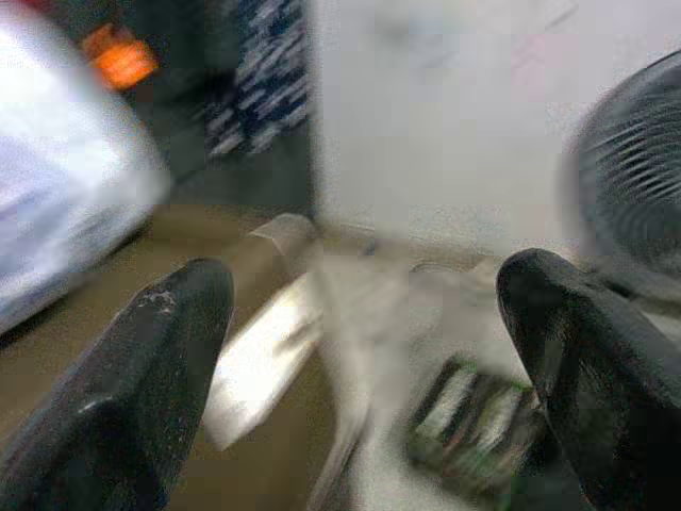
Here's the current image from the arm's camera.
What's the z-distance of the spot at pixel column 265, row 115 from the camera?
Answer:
90.6 centimeters
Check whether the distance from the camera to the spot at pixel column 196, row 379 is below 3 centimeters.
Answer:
no
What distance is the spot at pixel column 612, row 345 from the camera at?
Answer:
6.4 centimeters
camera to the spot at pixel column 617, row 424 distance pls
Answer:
6.3 centimeters
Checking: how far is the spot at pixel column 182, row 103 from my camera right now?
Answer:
83.3 centimeters
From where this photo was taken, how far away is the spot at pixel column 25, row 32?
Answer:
29.5 centimeters
